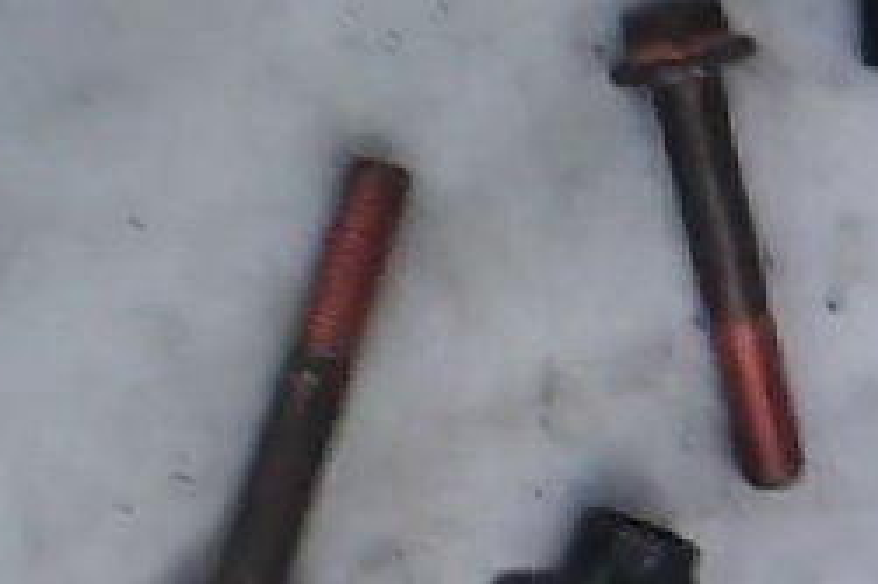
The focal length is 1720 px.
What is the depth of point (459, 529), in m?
0.244
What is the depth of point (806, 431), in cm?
26.1
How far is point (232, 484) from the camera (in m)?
0.233
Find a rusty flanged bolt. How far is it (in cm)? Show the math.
Location: (680, 43)
Endpoints: (676, 2), (724, 401)
Size in pixels = √((724 − 676)² + (401 − 2)²) = 402 px
Physical size ≈ 6.0 cm
Depth = focal length × physical size ÷ size in pixels = 1720 × 6.0 ÷ 402 = 25.7 cm
